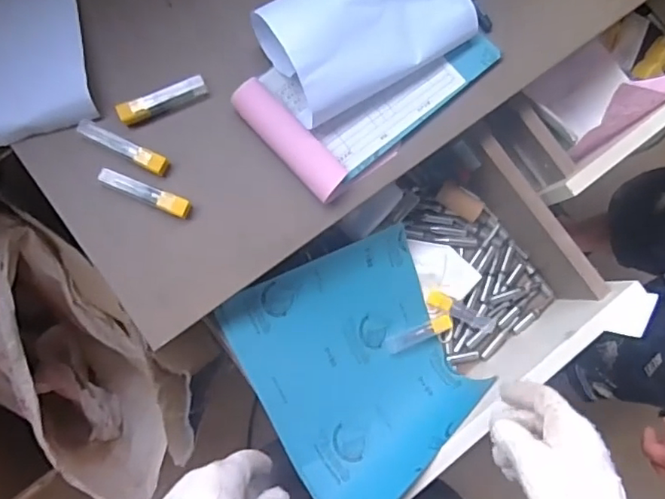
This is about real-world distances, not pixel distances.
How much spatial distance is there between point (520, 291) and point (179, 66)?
483 millimetres

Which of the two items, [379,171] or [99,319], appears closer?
[379,171]

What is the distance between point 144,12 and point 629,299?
593 mm

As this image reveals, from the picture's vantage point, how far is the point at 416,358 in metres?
0.667

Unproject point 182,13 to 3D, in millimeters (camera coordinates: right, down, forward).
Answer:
(-156, -247, 560)

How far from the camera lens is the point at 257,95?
1.720ft

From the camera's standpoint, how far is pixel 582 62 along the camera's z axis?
2.217 ft

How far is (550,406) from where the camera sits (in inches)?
18.41

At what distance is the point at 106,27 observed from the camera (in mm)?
539

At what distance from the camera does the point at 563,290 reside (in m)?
0.686

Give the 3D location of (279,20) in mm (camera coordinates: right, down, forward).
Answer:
(-47, -206, 478)

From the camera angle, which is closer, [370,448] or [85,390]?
[370,448]

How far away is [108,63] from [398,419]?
478 mm

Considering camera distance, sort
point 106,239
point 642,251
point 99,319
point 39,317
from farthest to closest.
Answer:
point 39,317 > point 642,251 > point 99,319 > point 106,239

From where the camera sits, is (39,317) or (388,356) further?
(39,317)

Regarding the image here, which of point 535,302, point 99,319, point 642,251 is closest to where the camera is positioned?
point 535,302

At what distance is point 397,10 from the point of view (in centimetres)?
51.5

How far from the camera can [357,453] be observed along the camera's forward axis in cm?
57.8

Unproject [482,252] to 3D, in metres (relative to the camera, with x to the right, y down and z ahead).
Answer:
(0.192, 0.003, 0.692)

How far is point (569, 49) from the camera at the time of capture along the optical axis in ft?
1.834

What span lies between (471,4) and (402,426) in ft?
1.481

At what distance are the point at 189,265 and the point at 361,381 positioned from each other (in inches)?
9.10

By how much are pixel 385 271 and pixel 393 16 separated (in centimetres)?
28.3
